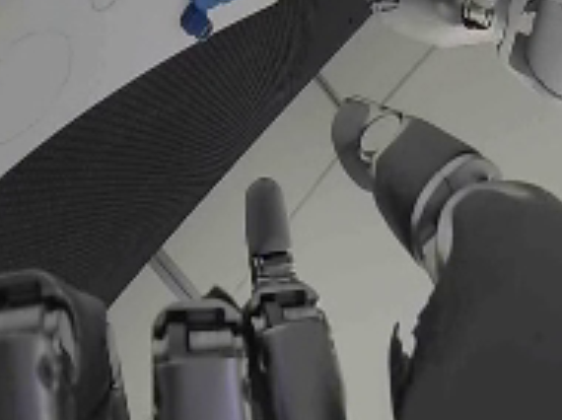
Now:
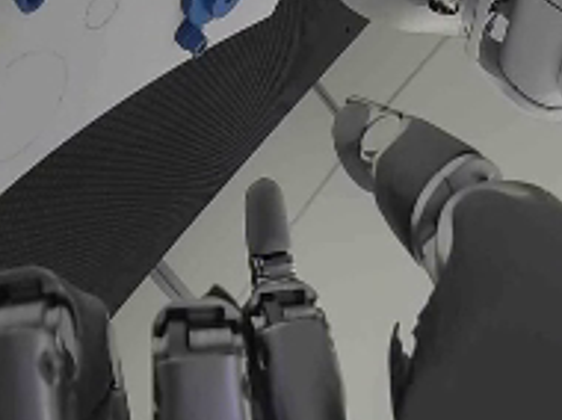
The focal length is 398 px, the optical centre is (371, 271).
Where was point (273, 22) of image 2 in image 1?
[277, 10]
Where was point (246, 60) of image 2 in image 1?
[250, 48]
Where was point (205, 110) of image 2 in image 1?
[208, 98]
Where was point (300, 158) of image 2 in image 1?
[301, 149]
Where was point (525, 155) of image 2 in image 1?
[527, 157]
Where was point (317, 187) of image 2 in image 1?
[318, 179]
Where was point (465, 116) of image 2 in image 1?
[476, 116]
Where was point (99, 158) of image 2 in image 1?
[101, 142]
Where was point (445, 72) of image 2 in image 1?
[447, 66]
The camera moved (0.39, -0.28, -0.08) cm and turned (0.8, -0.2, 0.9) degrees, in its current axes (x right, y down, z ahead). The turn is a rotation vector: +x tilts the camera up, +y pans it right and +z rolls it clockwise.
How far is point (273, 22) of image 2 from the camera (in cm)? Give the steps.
Match in image 1: (277, 10)
Lens distortion: too large to triangulate
Depth by eye: about 46.5 cm
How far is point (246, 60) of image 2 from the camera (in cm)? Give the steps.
Match in image 1: (250, 48)
Lens distortion: too large to triangulate
Depth by eye: about 48.5 cm
